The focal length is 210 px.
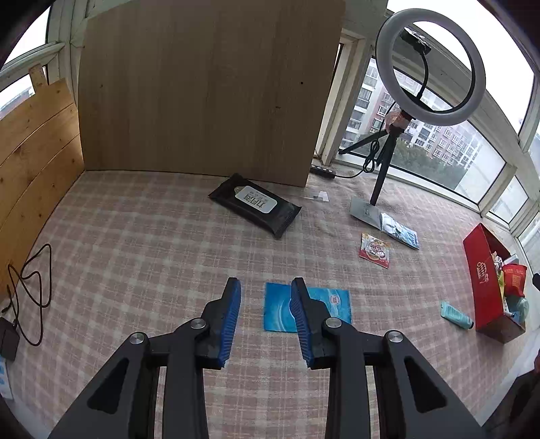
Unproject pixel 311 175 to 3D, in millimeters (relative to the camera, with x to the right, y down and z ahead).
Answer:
(102, -124, 455)

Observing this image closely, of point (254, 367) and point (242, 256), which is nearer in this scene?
point (254, 367)

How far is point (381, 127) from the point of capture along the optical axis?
34.6 centimetres

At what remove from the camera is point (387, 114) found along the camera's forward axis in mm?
314

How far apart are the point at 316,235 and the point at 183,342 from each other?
299mm

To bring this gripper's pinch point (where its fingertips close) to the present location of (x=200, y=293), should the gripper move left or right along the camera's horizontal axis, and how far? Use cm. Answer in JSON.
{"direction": "left", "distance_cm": 8.5}

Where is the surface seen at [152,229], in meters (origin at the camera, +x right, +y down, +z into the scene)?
(-0.182, 0.001, 0.296)

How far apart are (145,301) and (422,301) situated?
44.5 centimetres

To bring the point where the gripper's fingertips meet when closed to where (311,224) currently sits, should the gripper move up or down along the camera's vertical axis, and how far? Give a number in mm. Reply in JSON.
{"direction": "up", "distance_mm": 43}

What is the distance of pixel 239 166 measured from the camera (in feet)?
1.272

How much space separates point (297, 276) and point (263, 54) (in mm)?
363

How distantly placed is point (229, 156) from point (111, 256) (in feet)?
0.902

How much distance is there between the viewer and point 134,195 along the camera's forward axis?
0.335 metres

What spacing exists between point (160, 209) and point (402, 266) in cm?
45.0

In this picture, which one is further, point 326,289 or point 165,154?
point 165,154

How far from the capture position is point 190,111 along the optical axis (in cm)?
31.5

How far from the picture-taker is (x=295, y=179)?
1.330 ft

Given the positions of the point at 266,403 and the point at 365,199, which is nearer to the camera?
the point at 266,403

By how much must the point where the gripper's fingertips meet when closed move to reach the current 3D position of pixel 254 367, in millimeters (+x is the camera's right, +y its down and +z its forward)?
(-14, 124, 69)

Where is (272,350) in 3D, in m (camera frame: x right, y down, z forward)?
(0.007, 0.143, 0.216)

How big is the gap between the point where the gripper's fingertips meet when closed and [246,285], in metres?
0.145

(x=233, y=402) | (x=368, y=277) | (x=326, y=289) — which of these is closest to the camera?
(x=233, y=402)

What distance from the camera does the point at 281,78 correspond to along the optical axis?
0.931 ft

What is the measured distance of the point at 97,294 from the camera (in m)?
0.210

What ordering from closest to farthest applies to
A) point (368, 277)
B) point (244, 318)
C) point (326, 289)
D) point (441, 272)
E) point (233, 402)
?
point (233, 402), point (244, 318), point (326, 289), point (368, 277), point (441, 272)

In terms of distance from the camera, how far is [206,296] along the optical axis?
0.247 meters

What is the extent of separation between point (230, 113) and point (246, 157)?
0.092 metres
